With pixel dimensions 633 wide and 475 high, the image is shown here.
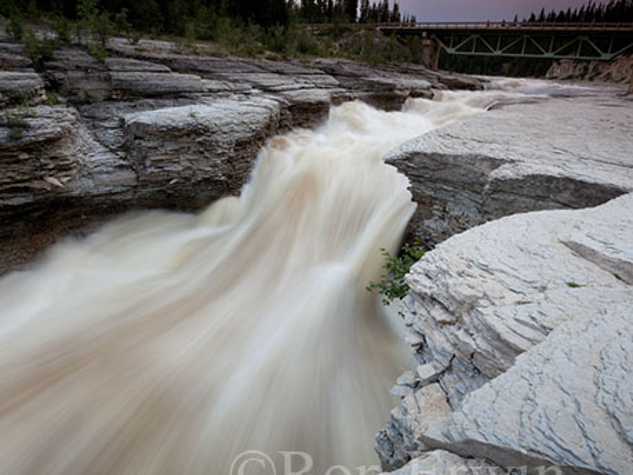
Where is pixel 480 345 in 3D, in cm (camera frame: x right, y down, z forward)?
(121, 81, 280)

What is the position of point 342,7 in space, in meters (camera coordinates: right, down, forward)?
(3.71, -35.12, 54.36)

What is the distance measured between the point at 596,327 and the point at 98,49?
1190 cm

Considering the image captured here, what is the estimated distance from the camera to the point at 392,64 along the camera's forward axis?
72.7 ft

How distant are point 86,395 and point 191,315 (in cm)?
185

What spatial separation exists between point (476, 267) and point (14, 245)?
7513mm

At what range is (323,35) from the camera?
3409 centimetres

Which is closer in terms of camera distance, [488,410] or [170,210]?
[488,410]

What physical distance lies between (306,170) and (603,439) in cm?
793

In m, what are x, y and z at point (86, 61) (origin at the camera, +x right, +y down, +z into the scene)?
(-5.99, -4.57, 8.61)

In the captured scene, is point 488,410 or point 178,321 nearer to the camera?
point 488,410

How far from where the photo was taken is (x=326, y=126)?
12034 millimetres

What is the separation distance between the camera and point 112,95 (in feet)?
26.4

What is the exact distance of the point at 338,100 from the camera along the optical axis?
1270 centimetres

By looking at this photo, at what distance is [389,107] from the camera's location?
15039 millimetres

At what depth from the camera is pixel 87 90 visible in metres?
7.80

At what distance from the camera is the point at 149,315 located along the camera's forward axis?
223 inches

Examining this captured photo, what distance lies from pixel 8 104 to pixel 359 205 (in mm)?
7231

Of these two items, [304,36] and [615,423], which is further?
[304,36]

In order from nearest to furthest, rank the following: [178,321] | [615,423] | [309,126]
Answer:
[615,423] → [178,321] → [309,126]

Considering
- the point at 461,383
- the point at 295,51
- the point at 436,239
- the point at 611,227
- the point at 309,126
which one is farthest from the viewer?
the point at 295,51

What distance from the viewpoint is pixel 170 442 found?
13.3 ft

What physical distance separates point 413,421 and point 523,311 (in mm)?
1177
